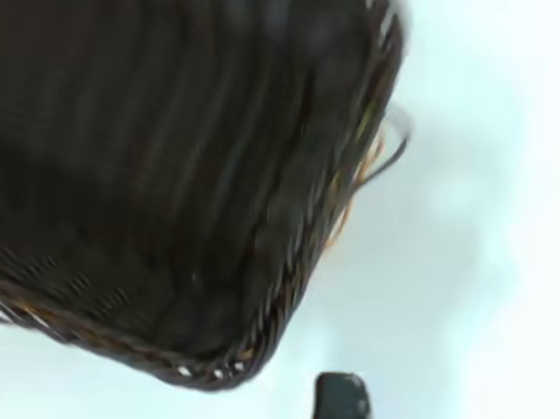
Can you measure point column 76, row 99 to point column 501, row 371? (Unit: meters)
0.312 m
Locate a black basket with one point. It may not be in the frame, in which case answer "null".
column 101, row 124
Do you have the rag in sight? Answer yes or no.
No
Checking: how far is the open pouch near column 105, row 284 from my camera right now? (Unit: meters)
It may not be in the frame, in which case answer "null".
null
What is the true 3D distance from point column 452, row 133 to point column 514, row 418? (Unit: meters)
0.185 m
